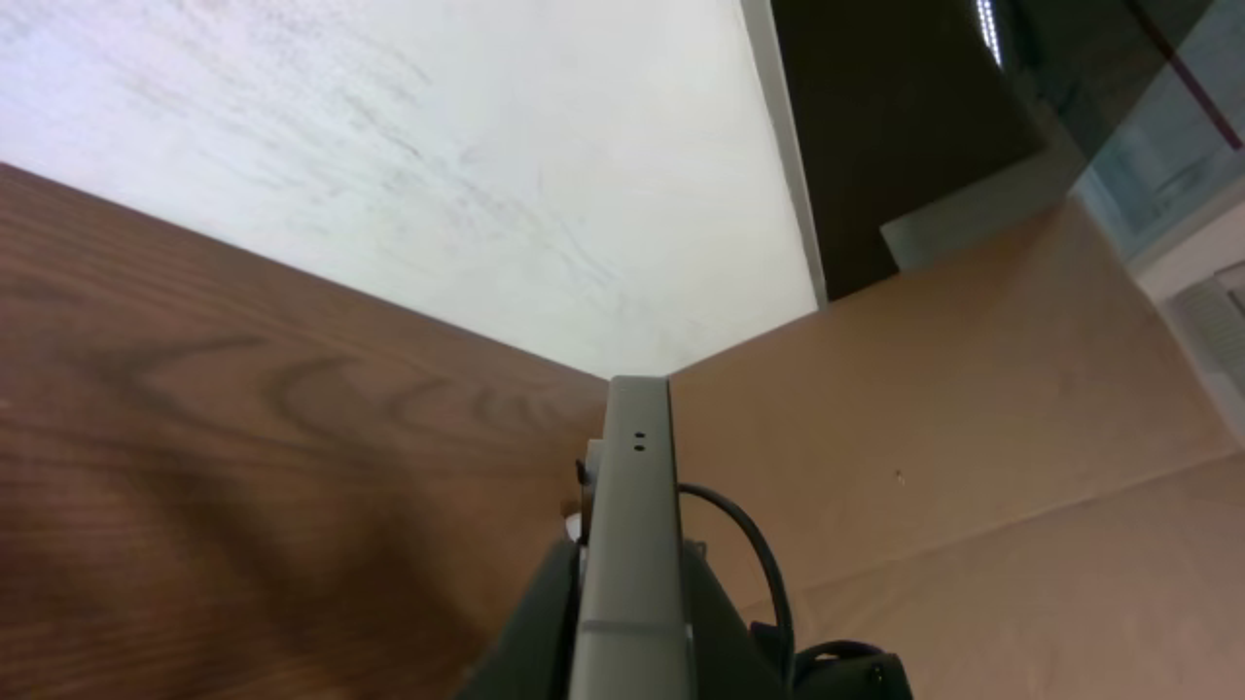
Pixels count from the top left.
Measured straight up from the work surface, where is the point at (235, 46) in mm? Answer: 129 mm
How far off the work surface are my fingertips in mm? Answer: 269 mm
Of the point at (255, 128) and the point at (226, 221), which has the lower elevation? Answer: the point at (226, 221)
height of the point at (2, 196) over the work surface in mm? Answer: 0 mm
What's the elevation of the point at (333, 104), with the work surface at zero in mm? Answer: 135 mm
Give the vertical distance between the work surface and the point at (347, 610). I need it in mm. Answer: 0 mm
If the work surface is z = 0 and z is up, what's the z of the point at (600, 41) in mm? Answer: 274 mm
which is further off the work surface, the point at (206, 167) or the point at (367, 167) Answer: the point at (367, 167)
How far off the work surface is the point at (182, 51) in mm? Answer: 111 mm
